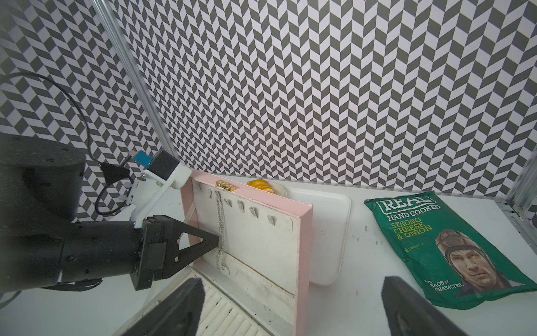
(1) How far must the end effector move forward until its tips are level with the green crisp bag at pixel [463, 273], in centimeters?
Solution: 16 cm forward.
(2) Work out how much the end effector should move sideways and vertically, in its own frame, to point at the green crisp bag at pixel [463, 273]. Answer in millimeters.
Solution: Move the gripper 307 mm right and 195 mm down.
